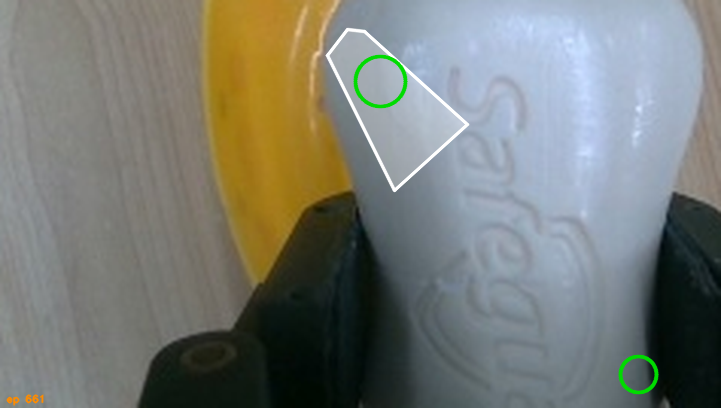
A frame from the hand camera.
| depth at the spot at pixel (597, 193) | 6.8 cm |
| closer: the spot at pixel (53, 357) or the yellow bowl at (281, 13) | the yellow bowl at (281, 13) |
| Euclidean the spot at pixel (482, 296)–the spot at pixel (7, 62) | 17.2 cm |
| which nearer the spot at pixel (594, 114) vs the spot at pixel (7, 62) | the spot at pixel (594, 114) |
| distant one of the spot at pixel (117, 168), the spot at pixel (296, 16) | the spot at pixel (117, 168) |
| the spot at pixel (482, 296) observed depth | 6.9 cm |
